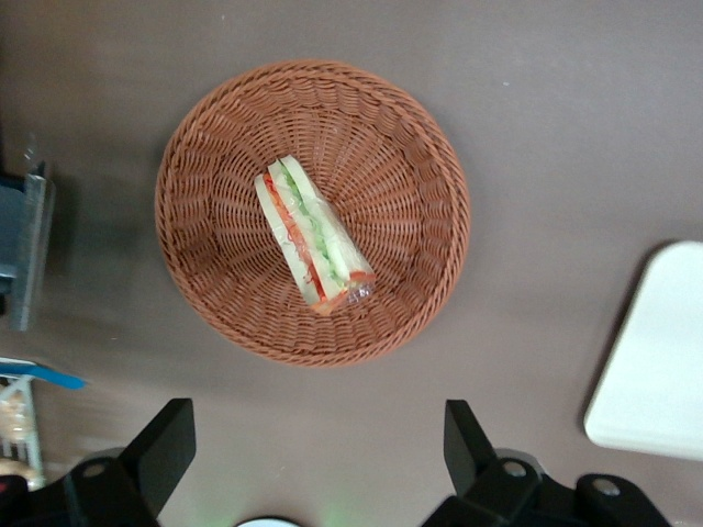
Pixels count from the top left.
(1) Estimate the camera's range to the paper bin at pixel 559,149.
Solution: no paper bin in this image
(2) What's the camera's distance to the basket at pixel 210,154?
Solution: 40.4cm
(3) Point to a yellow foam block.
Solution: not in view
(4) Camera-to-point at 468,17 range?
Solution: 37.7cm
